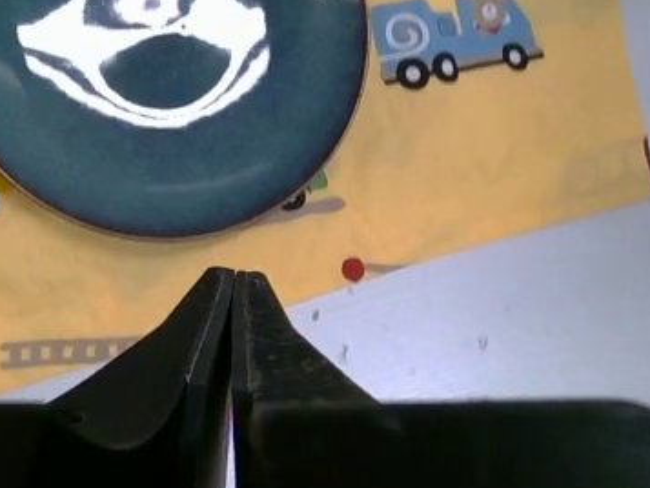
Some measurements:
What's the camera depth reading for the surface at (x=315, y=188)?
15.4in

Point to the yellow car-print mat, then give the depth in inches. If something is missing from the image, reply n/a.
(x=492, y=148), 17.1in

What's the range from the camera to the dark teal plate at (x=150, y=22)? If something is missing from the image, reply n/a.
13.7in

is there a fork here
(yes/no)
no

